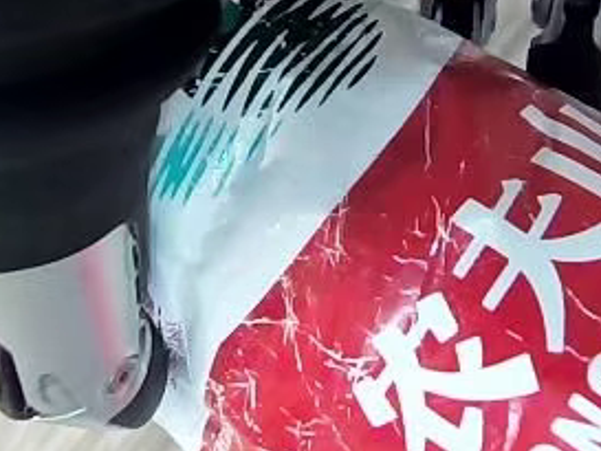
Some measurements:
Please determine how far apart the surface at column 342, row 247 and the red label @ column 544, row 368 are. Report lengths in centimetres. Approx. 2.9 cm
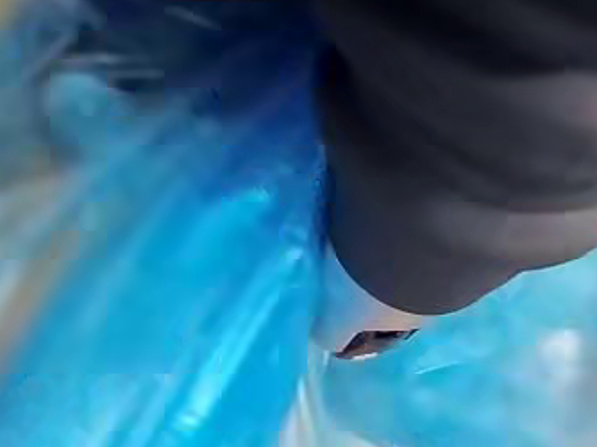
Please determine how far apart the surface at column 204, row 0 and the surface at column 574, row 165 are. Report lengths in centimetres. Approx. 9.1 cm
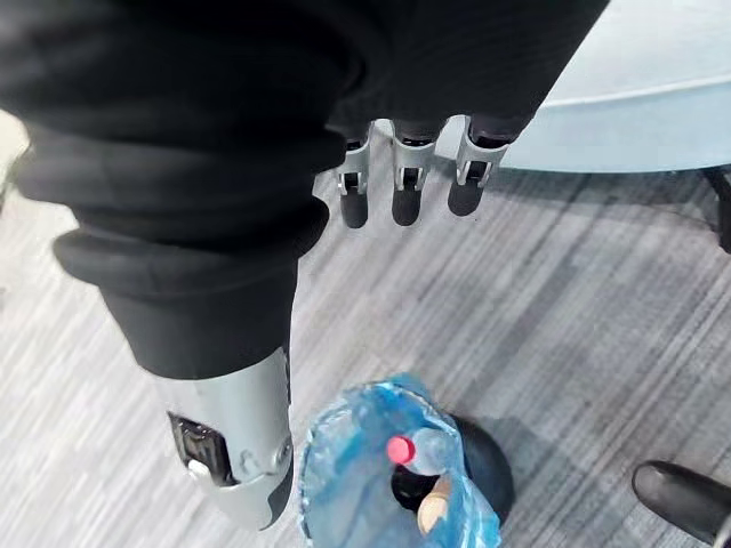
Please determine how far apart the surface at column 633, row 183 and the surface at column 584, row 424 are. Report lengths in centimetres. Approx. 37.7 cm
